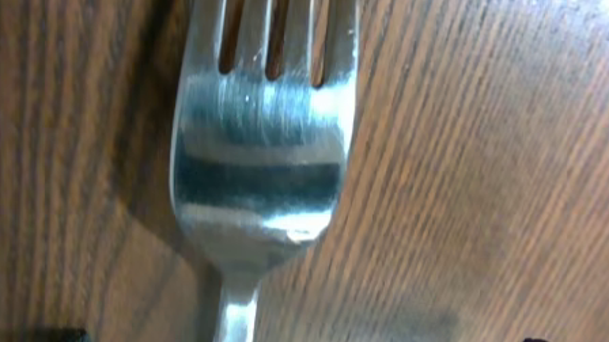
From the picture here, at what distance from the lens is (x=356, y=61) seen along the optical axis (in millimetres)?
75

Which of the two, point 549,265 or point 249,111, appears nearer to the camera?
point 249,111

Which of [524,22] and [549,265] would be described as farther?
[549,265]

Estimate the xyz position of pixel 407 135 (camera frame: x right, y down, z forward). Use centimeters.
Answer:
(2.0, -0.7, 8.6)

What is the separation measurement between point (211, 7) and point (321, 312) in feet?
0.221

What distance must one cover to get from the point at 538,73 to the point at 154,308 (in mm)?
91

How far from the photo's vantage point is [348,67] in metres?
0.074

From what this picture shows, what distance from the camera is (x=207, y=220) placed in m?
0.072

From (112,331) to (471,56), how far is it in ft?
0.304

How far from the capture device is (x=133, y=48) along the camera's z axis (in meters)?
0.074

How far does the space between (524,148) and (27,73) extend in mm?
93

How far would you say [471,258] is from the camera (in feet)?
0.325

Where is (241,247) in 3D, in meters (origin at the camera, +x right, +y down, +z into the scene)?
(-0.011, 0.013, 0.075)

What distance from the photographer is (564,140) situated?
0.091 metres

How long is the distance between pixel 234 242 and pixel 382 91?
0.038 metres

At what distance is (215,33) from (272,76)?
0.011m

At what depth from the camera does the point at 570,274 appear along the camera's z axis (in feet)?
0.344

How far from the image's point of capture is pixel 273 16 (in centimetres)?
7.3

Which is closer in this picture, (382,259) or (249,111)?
(249,111)

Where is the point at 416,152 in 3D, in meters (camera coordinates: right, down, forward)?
(0.022, -0.004, 0.088)

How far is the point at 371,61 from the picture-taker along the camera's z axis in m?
0.080
